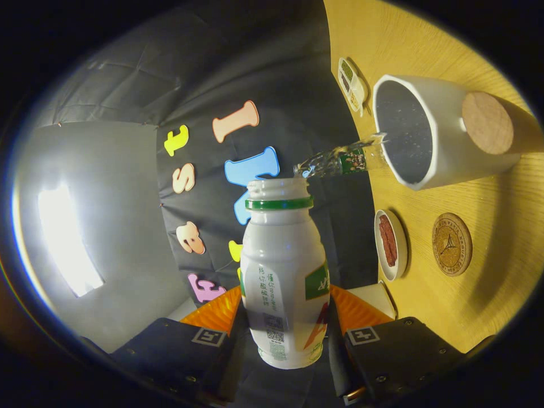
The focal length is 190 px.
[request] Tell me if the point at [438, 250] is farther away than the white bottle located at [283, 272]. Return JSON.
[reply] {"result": true}
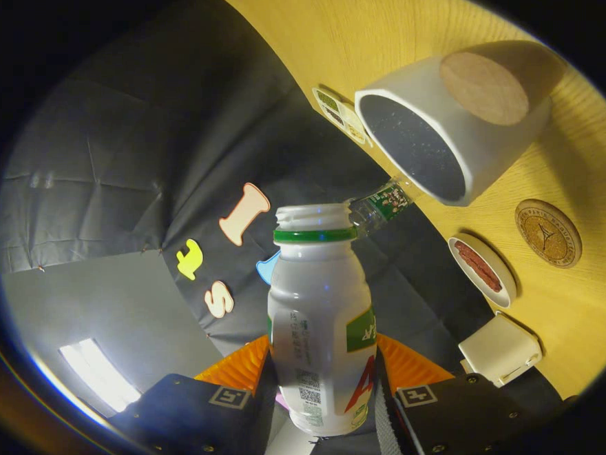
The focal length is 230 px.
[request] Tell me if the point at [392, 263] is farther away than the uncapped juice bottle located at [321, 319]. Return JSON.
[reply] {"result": true}
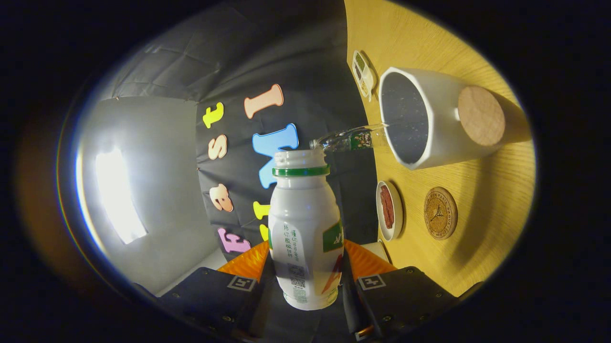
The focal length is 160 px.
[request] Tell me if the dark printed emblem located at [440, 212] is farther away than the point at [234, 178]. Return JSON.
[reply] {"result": false}
